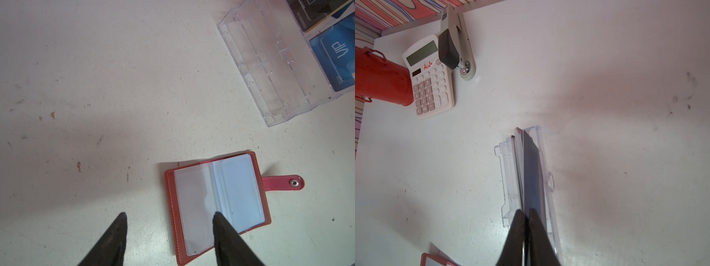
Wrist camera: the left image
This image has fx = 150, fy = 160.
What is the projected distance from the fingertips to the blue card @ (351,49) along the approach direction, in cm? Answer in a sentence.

Along the tool axis, the blue card @ (351,49) sits beyond the tool tip by 18.4 centimeters.

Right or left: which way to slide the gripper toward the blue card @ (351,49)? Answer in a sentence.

Aligning the TCP with the blue card @ (351,49) requires a shift to the right.

